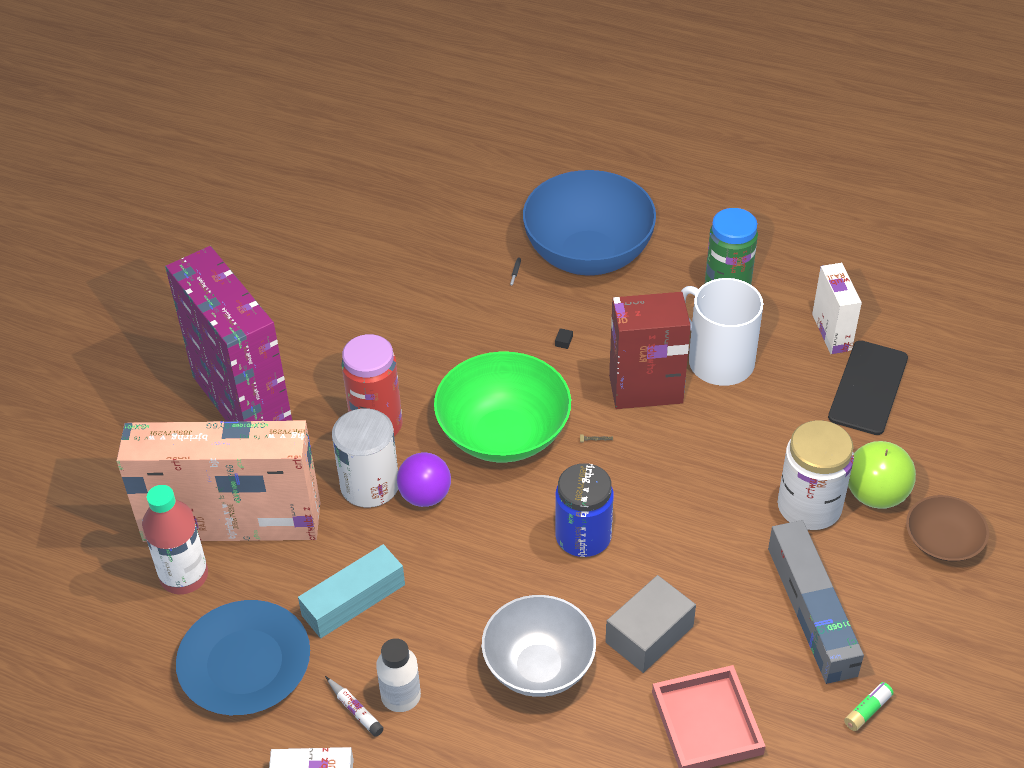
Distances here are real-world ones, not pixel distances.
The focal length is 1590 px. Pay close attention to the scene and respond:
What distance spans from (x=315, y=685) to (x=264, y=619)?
0.106 meters

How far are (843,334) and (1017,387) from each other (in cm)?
23.5

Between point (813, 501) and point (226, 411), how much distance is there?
2.453 feet

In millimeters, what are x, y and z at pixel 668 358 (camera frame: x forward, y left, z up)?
(2009, -197, 32)

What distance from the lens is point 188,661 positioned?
1819 mm

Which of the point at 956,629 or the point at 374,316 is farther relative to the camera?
the point at 374,316

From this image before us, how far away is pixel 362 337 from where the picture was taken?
1.974m

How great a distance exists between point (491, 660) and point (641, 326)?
0.458 metres

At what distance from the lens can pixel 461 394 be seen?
2.060m

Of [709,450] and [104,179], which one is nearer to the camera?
[709,450]

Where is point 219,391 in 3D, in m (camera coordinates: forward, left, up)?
(2.027, 0.372, -0.010)

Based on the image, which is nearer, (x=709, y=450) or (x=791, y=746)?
(x=791, y=746)

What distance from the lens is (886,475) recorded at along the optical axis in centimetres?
190.6

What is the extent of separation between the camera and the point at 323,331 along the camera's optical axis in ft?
7.142

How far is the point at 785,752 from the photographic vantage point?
68.61 inches

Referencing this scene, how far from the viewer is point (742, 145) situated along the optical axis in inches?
95.26

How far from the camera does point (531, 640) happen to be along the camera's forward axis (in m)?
1.838
